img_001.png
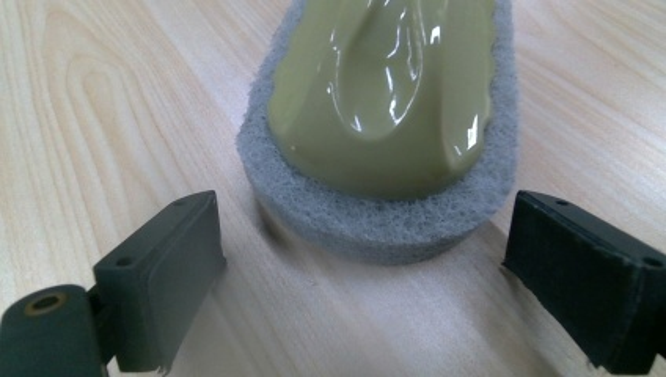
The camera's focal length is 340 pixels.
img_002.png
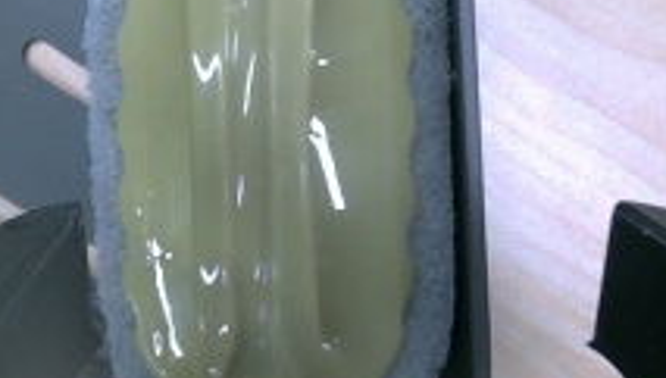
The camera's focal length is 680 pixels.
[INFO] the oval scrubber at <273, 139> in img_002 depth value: 123 mm
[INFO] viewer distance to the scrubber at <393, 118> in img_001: 74 mm
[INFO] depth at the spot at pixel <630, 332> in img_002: 97 mm
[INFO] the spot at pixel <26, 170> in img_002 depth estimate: 171 mm
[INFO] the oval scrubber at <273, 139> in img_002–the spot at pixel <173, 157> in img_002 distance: 22 mm
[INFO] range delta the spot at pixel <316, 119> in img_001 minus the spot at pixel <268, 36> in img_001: -70 mm
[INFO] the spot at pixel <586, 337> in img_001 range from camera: 66 mm
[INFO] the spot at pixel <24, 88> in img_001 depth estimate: 132 mm
